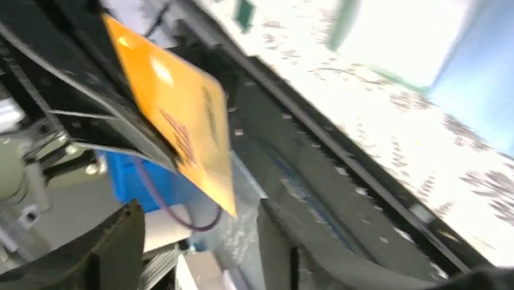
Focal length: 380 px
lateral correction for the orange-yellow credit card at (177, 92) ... Left: 0.8 cm.
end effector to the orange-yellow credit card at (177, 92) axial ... 2.1 cm.
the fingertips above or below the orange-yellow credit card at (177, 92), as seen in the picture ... Below.
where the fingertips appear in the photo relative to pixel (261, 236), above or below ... Above.
